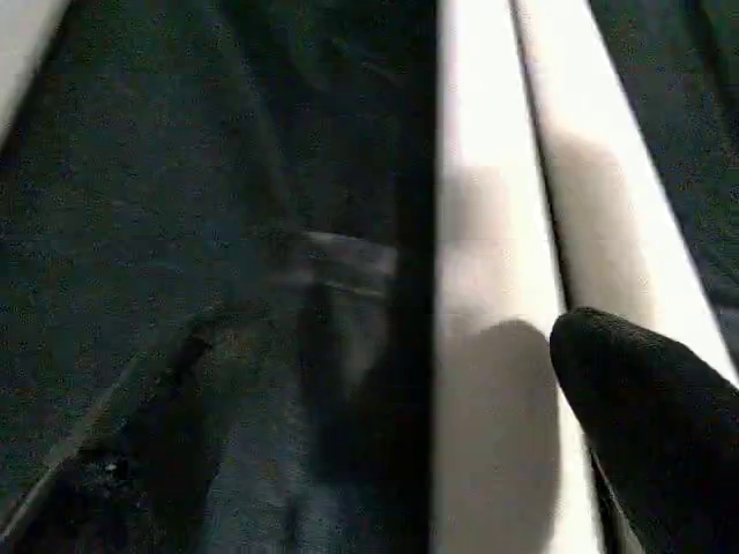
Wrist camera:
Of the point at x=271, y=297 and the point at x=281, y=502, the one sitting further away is the point at x=271, y=297.
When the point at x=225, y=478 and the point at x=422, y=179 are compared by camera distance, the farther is the point at x=422, y=179.
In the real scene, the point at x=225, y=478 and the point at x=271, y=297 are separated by 6 cm, point to point.
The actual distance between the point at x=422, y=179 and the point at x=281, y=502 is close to 12 cm.
